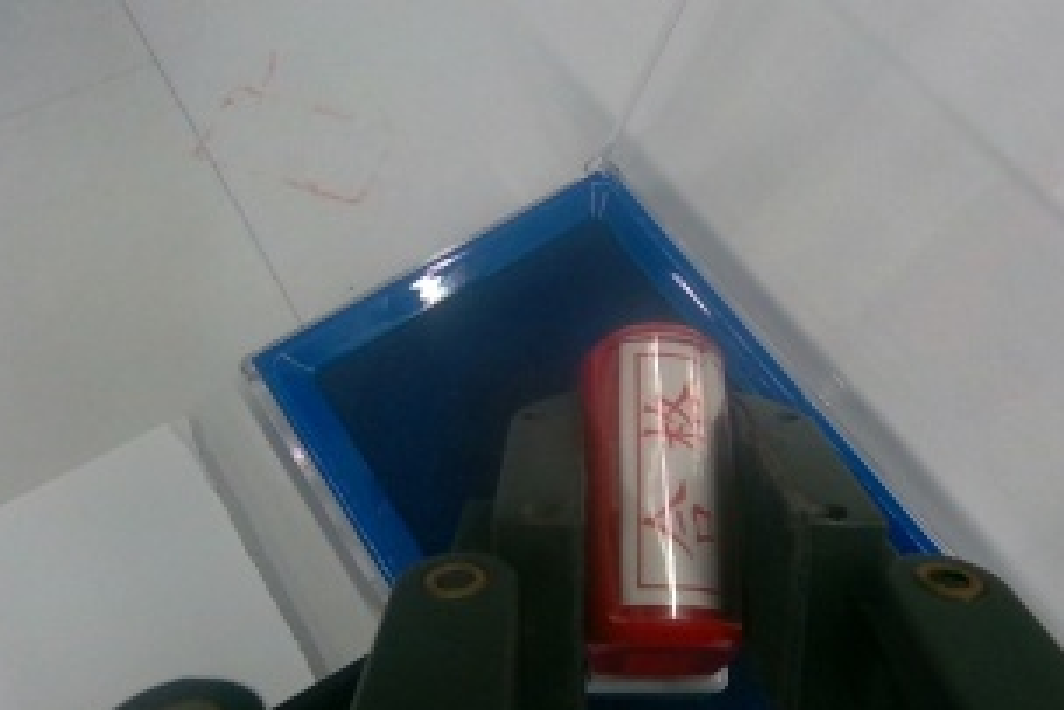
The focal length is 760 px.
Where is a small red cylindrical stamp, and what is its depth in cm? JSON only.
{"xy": [663, 603], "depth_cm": 8.4}
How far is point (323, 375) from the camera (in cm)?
14.2
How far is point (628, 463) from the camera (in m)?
0.092
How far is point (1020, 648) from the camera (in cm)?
6.1
